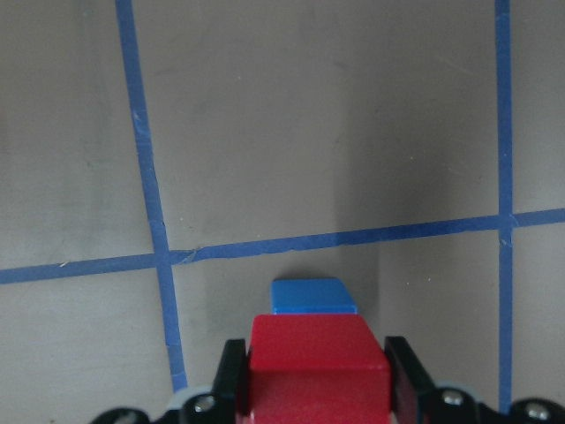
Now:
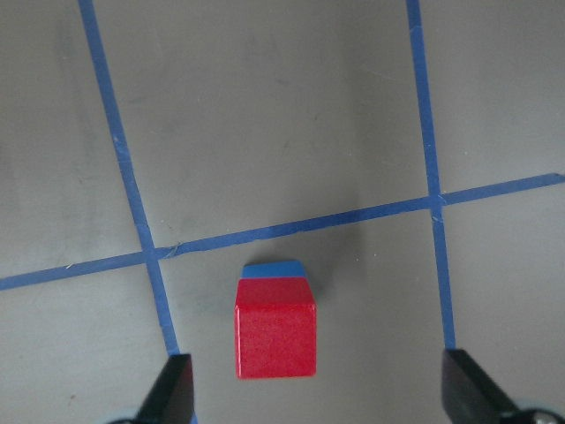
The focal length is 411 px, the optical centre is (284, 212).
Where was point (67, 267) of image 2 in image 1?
[61, 265]
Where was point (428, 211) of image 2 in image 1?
[496, 232]
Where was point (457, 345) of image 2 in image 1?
[513, 393]
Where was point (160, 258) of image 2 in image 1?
[174, 263]
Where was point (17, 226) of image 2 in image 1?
[5, 210]
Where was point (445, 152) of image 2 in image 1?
[522, 165]
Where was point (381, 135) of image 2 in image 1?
[451, 138]
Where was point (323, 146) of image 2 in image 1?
[381, 145]
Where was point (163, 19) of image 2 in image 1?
out of view
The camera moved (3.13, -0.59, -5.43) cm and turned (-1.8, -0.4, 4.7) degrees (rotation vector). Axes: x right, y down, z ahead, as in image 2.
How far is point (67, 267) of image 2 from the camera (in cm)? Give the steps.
Match in image 1: (61, 265)
Lens distortion: small
Without the rotation = (61, 265) rotated by (1.8, 0.4, -4.7) degrees = (70, 270)
Shift in x = 70 - 67 = 3 px, too small to triangulate
Depth: about 32.8 cm
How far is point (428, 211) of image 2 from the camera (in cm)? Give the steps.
Match in image 1: (496, 232)
Lens distortion: small
Without the rotation = (496, 232) rotated by (1.8, 0.4, -4.7) degrees = (500, 202)
Shift in x = 500 - 428 = 72 px
Pixels from centre = 500 - 284 = 216 px
Depth = (focal length * move right - pixels from centre * move ahead) / shift = (411 * 3.13 - 216 * (-5.43)) / 72 = (1286.43 - (-1172.88)) / 72 = 2459.31 / 72 = 34.2 cm
